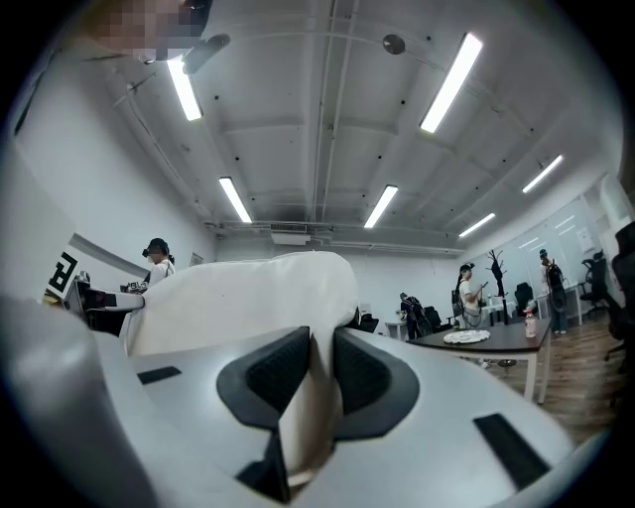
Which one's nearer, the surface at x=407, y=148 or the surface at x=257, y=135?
the surface at x=257, y=135
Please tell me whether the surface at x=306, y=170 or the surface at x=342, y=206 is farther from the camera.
the surface at x=342, y=206
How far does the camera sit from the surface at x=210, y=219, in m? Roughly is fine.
3.1 meters
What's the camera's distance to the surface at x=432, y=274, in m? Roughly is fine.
4.1 meters
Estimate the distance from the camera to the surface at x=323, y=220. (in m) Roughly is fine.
4.1 meters
